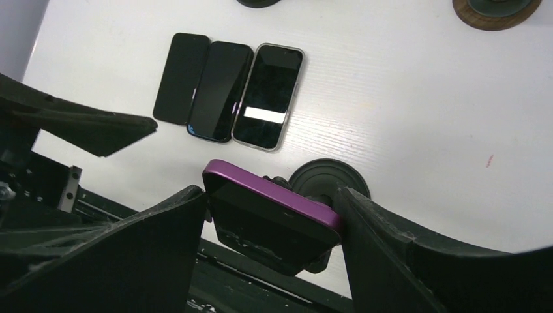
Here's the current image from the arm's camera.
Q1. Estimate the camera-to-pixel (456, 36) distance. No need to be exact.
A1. 352 mm

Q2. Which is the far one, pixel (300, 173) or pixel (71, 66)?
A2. pixel (71, 66)

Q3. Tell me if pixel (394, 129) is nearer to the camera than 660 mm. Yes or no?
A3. yes

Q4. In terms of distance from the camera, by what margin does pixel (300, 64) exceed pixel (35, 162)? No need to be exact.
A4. 166 mm

